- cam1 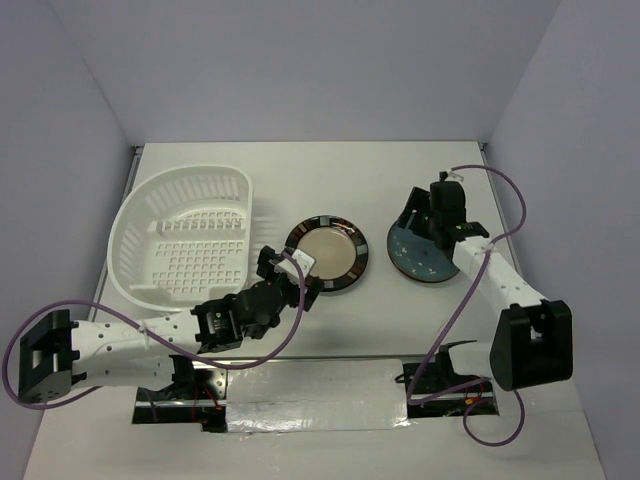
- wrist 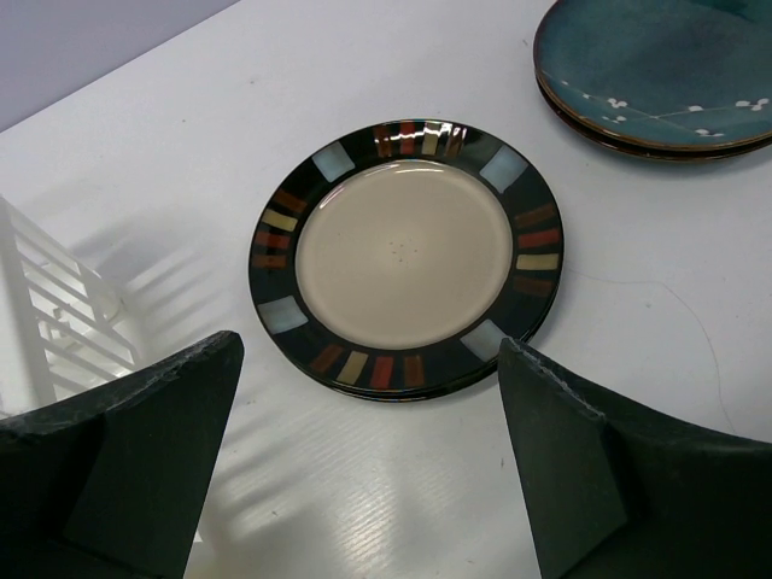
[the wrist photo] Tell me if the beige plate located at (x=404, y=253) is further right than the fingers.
Yes

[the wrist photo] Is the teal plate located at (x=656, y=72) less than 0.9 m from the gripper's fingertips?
Yes

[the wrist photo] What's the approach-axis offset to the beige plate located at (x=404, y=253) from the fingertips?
The beige plate located at (x=404, y=253) is 0.163 m ahead.

